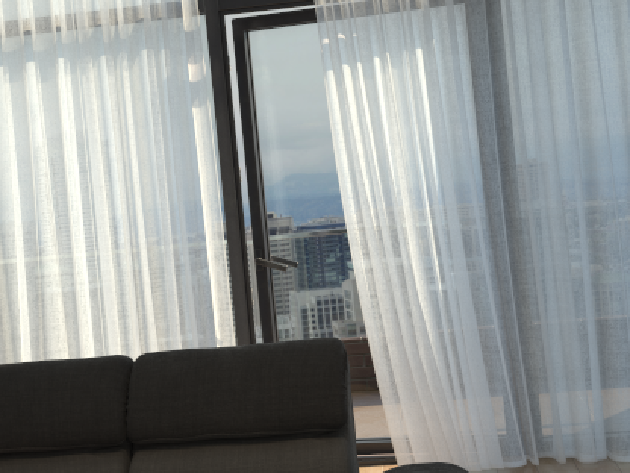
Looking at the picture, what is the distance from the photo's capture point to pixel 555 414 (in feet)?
17.9

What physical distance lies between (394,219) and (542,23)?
1010 mm

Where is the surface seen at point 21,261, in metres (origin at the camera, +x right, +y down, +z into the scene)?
(-1.23, 0.11, 5.60)

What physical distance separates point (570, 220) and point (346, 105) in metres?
1.00

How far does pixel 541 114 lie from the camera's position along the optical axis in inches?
212

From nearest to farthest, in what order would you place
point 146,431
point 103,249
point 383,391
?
point 146,431 < point 383,391 < point 103,249

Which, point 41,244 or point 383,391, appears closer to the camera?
point 383,391

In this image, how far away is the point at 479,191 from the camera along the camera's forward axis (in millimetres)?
5527

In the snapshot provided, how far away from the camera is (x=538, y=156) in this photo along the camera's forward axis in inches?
216

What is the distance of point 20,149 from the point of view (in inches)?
220

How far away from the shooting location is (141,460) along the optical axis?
154 inches

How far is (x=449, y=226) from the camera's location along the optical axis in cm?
542

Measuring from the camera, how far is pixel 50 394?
399cm

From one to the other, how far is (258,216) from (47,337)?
3.49 feet

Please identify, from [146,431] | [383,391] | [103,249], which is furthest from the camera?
[103,249]

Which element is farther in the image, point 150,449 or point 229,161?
point 229,161

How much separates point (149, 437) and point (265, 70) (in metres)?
2.46

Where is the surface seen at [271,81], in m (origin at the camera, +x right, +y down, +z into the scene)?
(-0.19, -0.69, 5.95)

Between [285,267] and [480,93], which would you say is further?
[285,267]

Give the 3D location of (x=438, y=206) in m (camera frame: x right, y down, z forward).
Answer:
(0.49, -0.12, 5.39)

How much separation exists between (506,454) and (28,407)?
2.20 meters

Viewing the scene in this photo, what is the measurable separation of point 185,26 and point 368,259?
1.22 metres

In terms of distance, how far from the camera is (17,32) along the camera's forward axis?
557 cm
